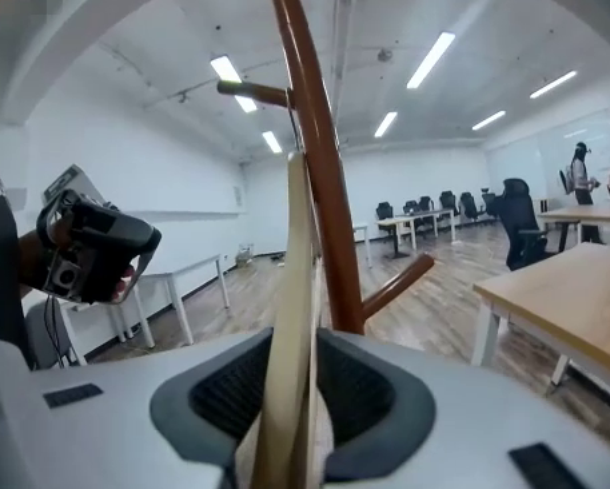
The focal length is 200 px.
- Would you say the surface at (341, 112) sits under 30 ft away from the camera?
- Yep
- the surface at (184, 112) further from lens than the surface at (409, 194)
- Nope
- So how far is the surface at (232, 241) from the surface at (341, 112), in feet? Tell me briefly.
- 13.2 ft or so.
